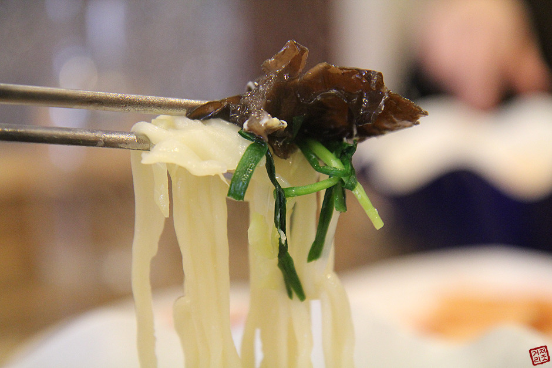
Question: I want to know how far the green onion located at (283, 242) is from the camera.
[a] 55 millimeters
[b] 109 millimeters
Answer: [b]

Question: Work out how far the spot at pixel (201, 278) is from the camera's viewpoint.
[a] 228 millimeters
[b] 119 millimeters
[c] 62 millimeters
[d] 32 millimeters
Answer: [b]

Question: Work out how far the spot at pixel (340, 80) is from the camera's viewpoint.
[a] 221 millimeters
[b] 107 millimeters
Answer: [b]

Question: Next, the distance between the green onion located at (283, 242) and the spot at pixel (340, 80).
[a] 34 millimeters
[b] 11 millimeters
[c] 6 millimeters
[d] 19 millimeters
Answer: [a]

